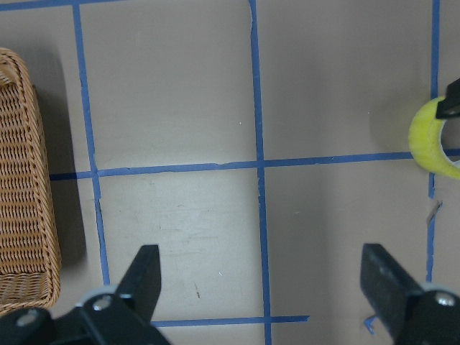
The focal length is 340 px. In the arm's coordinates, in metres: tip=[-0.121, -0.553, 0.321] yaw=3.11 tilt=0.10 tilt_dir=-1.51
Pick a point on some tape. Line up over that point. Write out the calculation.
Tape: pixel (425, 129)
Going straight down, the gripper lands at: (251, 173)
Offset right in the image ~ 0.220 m
Offset up in the image ~ 0.058 m
Image right, in the arm's axes = (cos(yaw), sin(yaw)) = (cos(3.11), sin(3.11)) = (-1.000, 0.032)
Image up, in the arm's axes = (-sin(yaw), cos(yaw)) = (-0.032, -1.000)
Move = offset right * image right + offset up * image up = 0.220 * (-1.000, 0.032) + 0.058 * (-0.032, -1.000) = (-0.222, -0.051) m
Goal = tip + move = (-0.121, -0.553) + (-0.222, -0.051) = (-0.343, -0.604) m
Distance to move = sqrt((-0.222)**2 + (-0.051)**2) = 0.228 m
Lined up before the move (within 0.02 m)? 0.228 >= 0.02, so no
